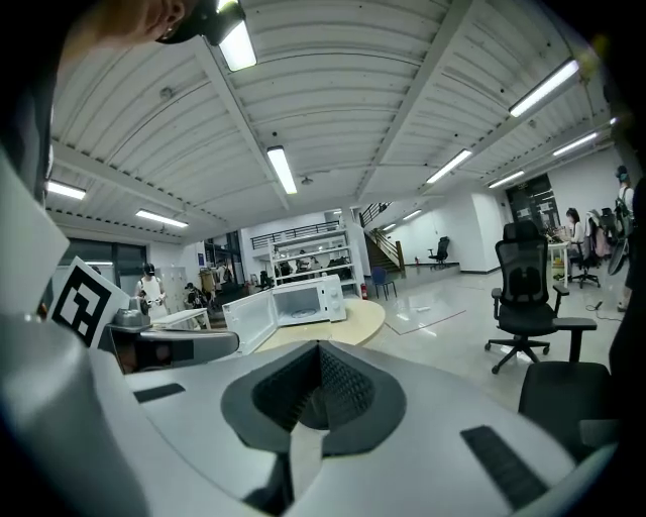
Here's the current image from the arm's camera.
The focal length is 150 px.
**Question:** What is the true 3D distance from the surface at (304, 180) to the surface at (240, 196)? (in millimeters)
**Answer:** ~1552 mm.

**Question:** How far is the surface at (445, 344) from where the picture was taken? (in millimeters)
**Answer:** ~1300 mm.

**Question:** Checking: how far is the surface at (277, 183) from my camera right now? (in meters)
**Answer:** ~2.569 m.

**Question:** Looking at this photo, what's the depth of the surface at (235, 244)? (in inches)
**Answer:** ~188.4 in.

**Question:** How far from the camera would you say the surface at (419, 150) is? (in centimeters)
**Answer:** ~225.0 cm.

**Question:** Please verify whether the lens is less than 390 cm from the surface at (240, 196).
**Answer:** Yes.

